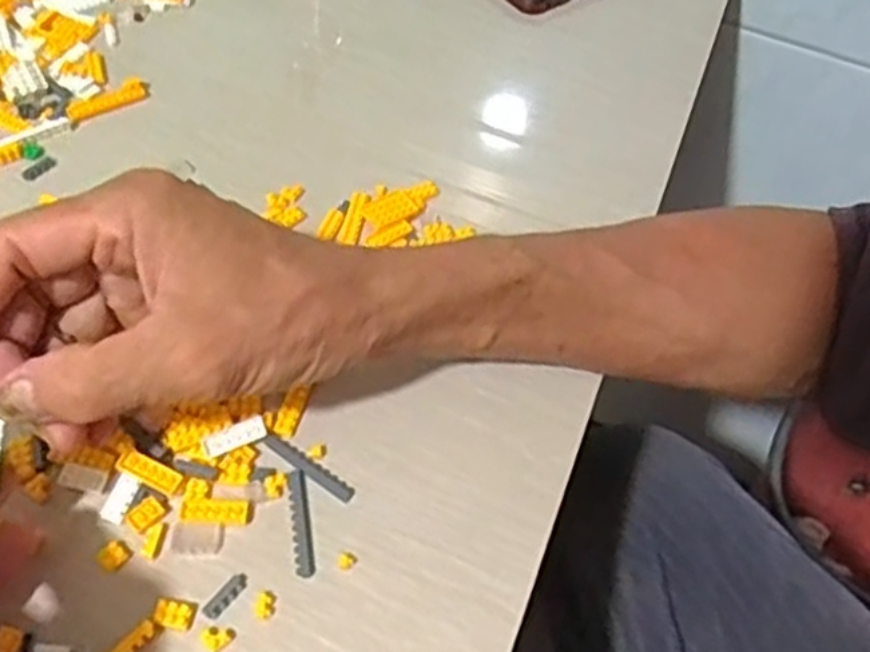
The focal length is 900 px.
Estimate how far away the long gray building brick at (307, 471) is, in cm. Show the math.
Opposite edges: (263, 436), (353, 498)
True size ≈ 4.1 cm
Size in pixels = √((353 - 263)² + (498 - 436)²) = 109 px
Depth = focal length × true size / size in pixels = 900 × 4.1 / 109 = 33.9 cm
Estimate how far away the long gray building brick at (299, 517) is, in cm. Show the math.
Opposite edges: (296, 468), (306, 579)
True size ≈ 4.1 cm
Size in pixels = √((306 - 296)² + (579 - 468)²) = 111 px
Depth = focal length × true size / size in pixels = 900 × 4.1 / 111 = 33.2 cm
